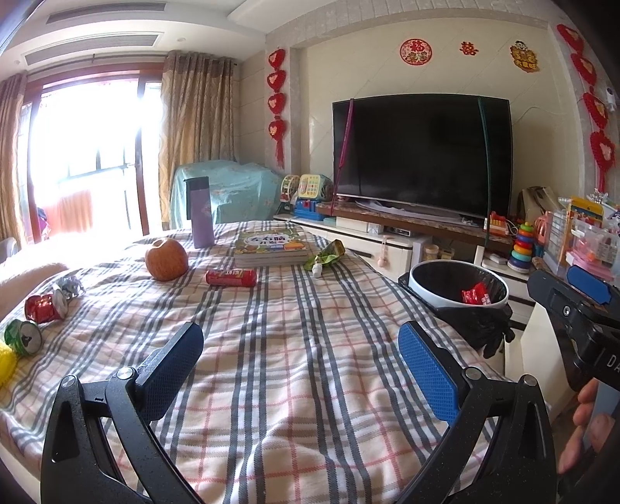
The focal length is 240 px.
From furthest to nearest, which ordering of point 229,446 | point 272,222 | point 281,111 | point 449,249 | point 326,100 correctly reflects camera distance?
1. point 281,111
2. point 326,100
3. point 449,249
4. point 272,222
5. point 229,446

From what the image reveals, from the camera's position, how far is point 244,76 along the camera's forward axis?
2.301m

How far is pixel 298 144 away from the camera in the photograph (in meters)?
2.025

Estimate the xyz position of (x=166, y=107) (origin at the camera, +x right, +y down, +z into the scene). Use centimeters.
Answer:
(-135.8, -151.7, 184.7)

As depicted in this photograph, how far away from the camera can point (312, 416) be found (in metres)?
0.170

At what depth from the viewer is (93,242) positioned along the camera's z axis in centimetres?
265.6

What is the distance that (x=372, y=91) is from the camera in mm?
1418

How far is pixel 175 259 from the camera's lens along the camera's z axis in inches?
17.16

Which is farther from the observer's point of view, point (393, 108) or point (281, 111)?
point (281, 111)

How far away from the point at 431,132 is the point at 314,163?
1.119 metres

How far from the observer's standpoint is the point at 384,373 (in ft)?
0.726

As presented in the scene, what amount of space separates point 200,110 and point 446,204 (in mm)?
2517

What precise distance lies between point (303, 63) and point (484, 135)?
1735mm

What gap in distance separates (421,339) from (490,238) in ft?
3.982

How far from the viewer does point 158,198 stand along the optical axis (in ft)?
7.134

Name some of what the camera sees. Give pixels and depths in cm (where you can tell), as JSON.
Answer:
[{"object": "red snack tube", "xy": [231, 277], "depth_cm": 40.3}, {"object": "foil wad", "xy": [72, 287]}, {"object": "red wrapper", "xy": [477, 295], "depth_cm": 33.7}, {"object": "TV", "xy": [422, 155], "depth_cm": 118.8}, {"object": "crushed red can", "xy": [45, 308]}, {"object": "apple", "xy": [167, 259], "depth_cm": 42.4}]

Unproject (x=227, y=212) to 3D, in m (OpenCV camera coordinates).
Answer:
(-0.534, -0.325, 1.743)
